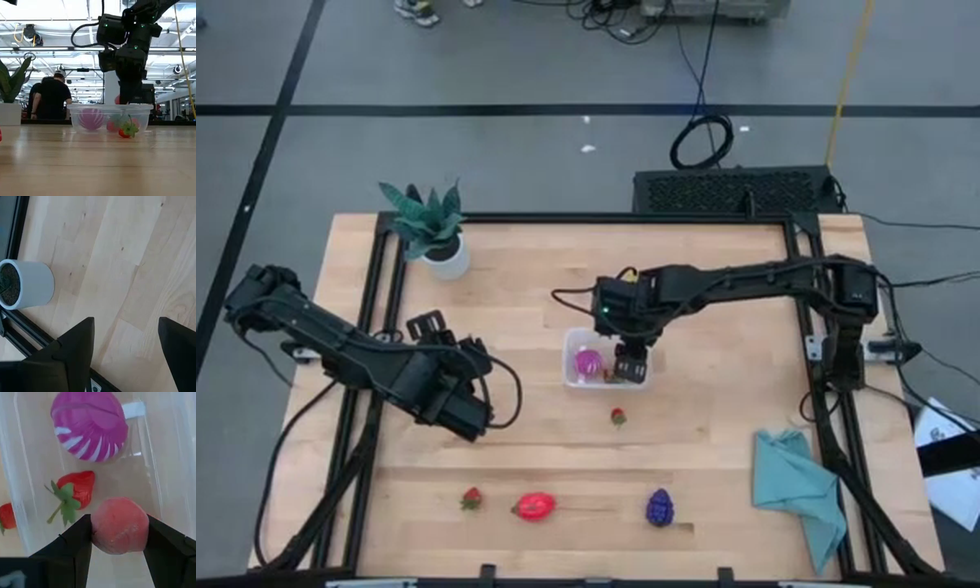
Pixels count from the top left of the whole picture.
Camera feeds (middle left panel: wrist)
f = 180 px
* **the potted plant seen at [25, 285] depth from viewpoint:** 31.2 centimetres
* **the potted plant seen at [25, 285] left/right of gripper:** left
